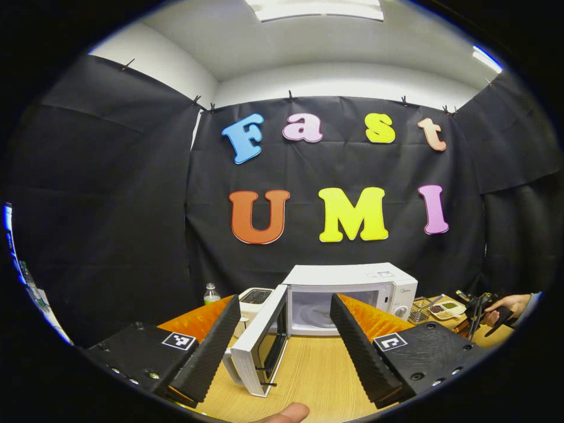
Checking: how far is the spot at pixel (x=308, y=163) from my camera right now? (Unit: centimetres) 90.3
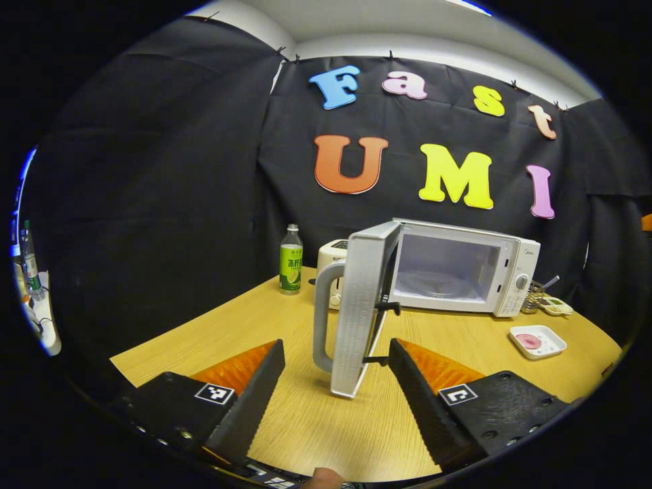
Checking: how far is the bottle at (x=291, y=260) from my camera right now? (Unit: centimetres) 52.1
